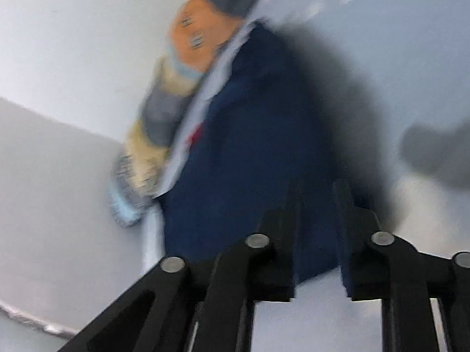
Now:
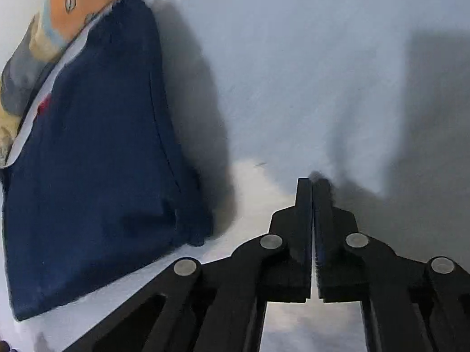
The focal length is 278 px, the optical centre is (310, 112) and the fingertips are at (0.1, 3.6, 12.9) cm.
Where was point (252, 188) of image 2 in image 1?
[423, 197]
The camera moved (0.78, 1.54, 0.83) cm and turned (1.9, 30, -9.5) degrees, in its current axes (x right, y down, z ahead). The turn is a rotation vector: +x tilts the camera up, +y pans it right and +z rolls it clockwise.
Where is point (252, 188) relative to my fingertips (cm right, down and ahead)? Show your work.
In image 1: (423, 197)
Lens distortion: too large to triangulate
Depth ≈ 13.5 cm
Right of the camera ≈ -2.9 cm
Down from the camera ≈ 3.9 cm
Offset = (right, down, depth) − fingertips = (-2.9, 3.9, 13.5) − (0.1, 3.6, 12.9) = (-3.0, 0.3, 0.6) cm
Would the fingertips close on that exact spot? maybe
